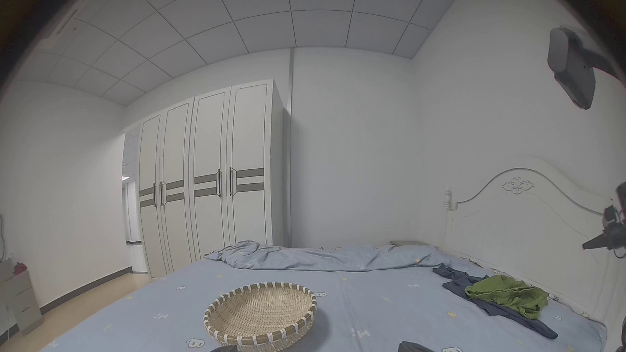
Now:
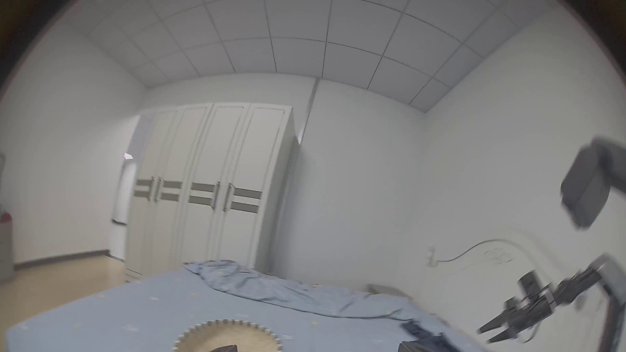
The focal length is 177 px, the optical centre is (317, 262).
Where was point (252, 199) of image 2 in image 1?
[255, 177]
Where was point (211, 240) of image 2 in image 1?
[225, 227]
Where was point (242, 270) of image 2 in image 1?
[262, 247]
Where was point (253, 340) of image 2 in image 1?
[285, 299]
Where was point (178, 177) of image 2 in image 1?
[178, 176]
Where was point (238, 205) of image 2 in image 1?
[244, 186]
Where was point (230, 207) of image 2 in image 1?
[236, 190]
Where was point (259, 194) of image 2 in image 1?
[261, 170]
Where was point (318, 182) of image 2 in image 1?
[318, 148]
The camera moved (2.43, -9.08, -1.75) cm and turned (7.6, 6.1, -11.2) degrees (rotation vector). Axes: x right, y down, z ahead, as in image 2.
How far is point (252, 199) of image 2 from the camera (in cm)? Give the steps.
Same point in image 1: (255, 177)
Lens distortion: too large to triangulate
Depth by eye ≈ 134.2 cm
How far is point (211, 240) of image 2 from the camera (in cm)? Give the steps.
Same point in image 1: (225, 227)
Lens distortion: too large to triangulate
Depth by eye ≈ 136.7 cm
